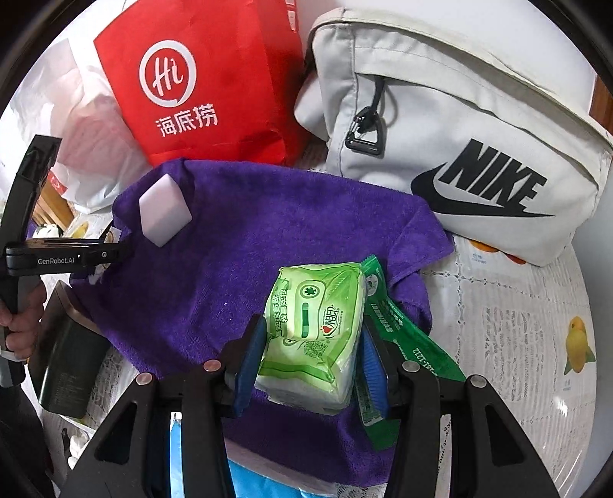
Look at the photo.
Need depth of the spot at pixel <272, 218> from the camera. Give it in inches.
Approximately 8.7 in.
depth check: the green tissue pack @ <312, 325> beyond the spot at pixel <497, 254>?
No.
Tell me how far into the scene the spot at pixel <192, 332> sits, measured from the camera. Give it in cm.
Approximately 16.4 cm.
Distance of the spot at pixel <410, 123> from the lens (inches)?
Approximately 5.5 in.
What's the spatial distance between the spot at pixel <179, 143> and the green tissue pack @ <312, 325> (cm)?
Approximately 27.3 cm.
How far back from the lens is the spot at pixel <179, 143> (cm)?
Approximately 23.5 cm.
